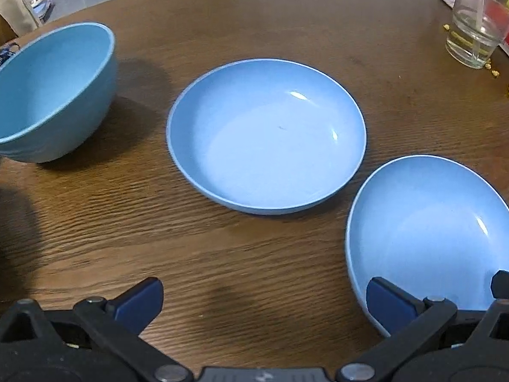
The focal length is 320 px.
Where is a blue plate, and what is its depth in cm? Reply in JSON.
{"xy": [266, 137], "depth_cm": 25.8}
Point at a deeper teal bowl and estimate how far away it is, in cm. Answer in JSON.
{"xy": [49, 96], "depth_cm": 26.7}
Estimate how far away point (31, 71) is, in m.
0.246
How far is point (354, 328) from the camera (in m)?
0.192
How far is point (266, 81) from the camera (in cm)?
26.6
